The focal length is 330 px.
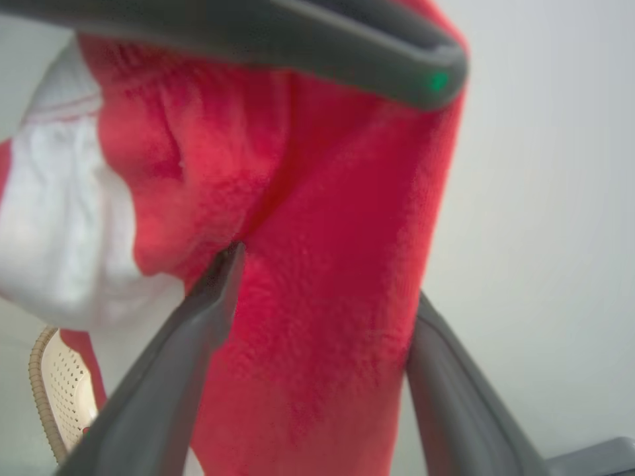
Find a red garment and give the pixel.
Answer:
(313, 198)

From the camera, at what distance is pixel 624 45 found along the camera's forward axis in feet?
1.13

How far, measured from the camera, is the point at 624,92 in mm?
340

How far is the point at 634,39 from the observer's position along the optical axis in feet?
1.13

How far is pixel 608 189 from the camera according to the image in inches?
13.64
